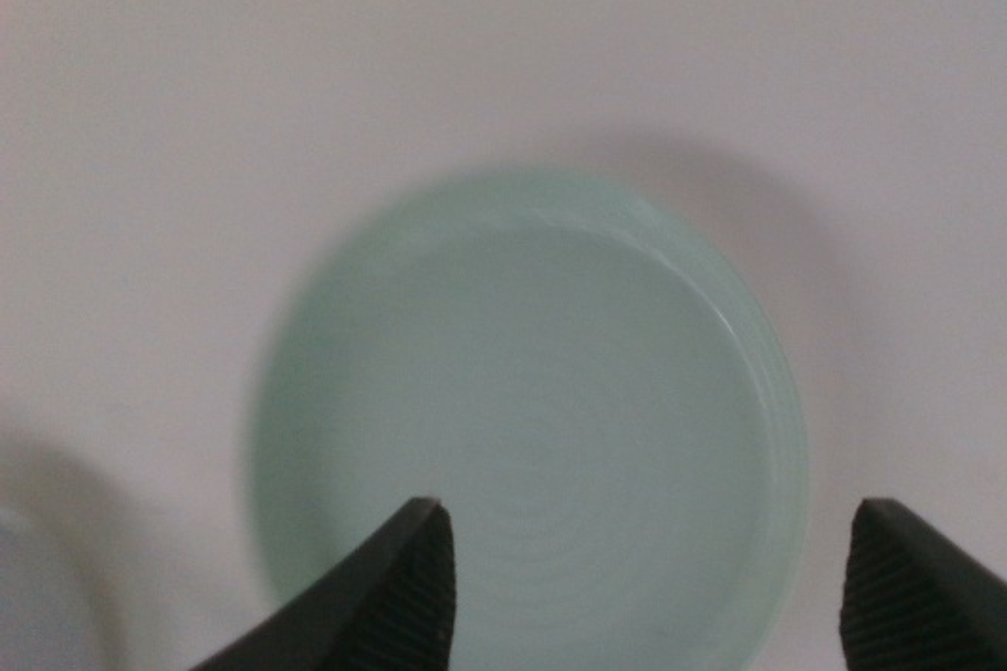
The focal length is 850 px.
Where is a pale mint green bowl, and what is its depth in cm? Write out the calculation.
Position in the image: (531, 371)
Edges: (256, 420), (802, 420)
Size in the image = 802 - 256 = 546 px
Actual size ~ 18.2 cm
Distance = focal length * actual size / size in the image = 850 * 18.2 / 546 = 28.3 cm
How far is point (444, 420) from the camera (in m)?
0.284
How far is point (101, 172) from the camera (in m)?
0.349
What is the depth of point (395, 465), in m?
0.288
